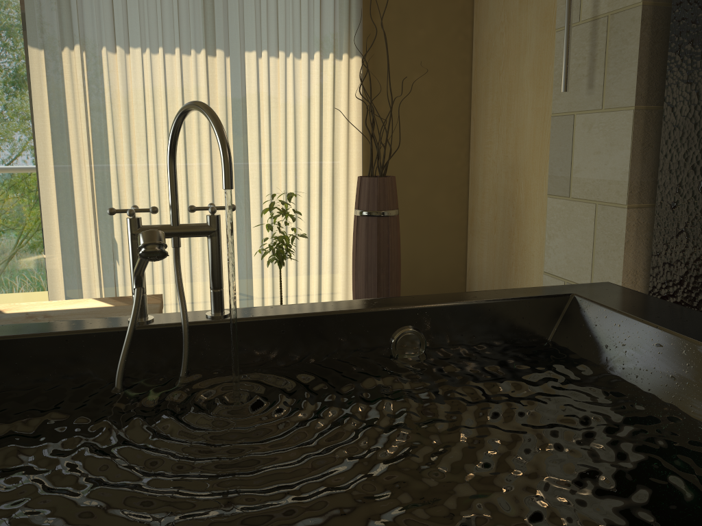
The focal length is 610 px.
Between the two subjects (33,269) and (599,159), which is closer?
(599,159)

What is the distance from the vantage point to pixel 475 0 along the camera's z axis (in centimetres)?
360

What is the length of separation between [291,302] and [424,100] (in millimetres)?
1446

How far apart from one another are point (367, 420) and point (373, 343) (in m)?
0.33

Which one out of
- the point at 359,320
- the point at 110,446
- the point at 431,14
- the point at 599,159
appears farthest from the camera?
the point at 431,14

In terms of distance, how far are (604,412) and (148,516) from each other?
80 centimetres

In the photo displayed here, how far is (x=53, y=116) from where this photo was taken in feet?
10.3

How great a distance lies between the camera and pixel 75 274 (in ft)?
10.8

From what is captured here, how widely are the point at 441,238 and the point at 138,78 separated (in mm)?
1977

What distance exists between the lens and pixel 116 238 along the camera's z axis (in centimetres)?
332

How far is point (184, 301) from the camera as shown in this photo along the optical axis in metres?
1.30

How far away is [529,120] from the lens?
3.09 meters

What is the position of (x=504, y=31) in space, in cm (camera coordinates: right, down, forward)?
(83, -120, 328)

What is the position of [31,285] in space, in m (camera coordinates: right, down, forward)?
(-1.80, 0.18, 3.43)

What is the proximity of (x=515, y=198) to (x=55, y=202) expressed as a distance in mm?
2439

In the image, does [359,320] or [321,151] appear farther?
[321,151]

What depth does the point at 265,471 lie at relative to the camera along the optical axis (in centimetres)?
92

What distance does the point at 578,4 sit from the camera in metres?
2.14

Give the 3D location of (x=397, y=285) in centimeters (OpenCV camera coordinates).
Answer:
(23, 15, 297)

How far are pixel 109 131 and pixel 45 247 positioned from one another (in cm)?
70

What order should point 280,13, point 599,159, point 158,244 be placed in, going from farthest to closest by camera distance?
point 280,13 > point 599,159 > point 158,244

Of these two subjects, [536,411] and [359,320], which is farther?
[359,320]

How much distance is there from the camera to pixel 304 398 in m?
1.17
